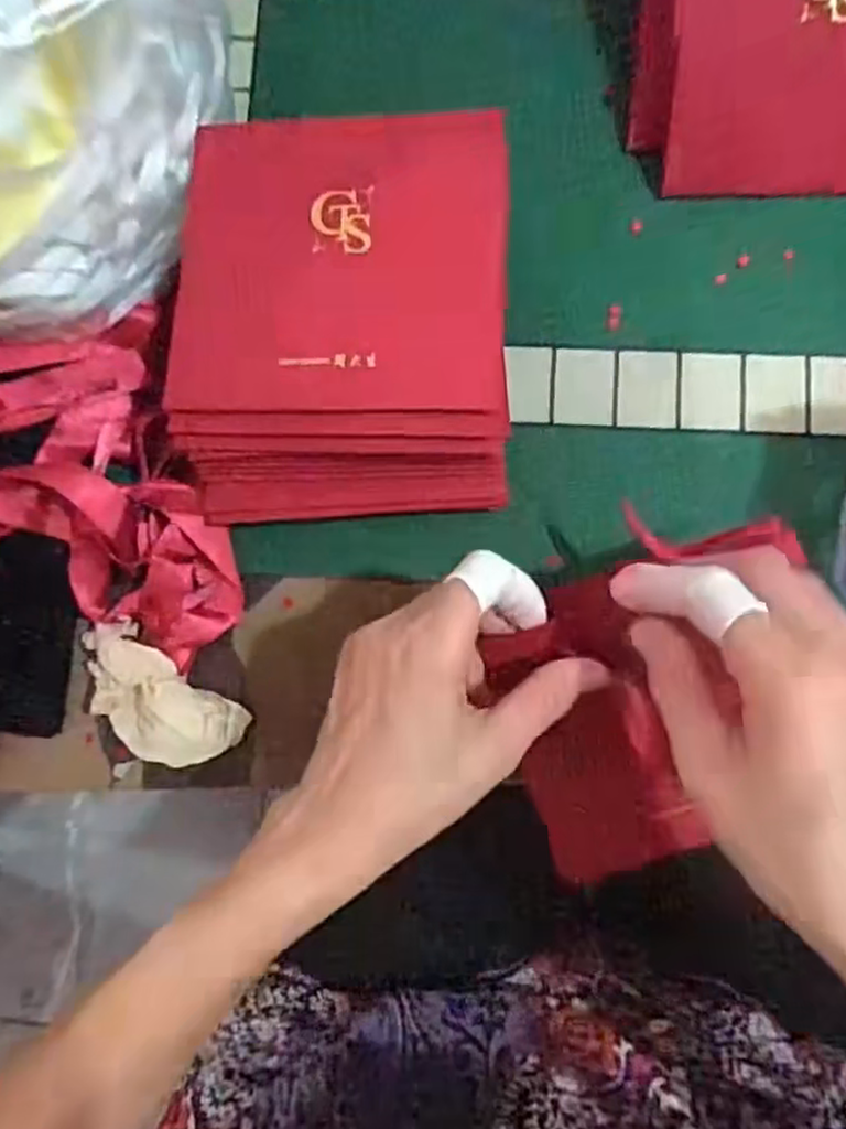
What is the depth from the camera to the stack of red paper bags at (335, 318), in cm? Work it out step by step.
Opposite edges: (343, 116), (340, 518)
Real size parallel to the image plane: about 18.6 cm
Size in pixels = sqrt((343 - 340)^2 + (518 - 116)^2) = 402 px
Focal length: about 790 px
Distance = focal length * real size / size in pixels = 790 * 18.6 / 402 = 36.6 cm
